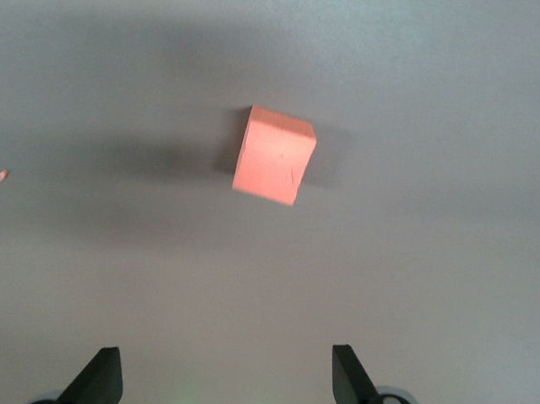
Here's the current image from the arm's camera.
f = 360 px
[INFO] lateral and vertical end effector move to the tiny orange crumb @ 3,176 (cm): left by 26 / up by 8
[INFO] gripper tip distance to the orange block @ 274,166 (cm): 19
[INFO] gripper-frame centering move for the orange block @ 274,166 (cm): right by 3 / up by 9
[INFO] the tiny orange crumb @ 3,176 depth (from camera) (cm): 40
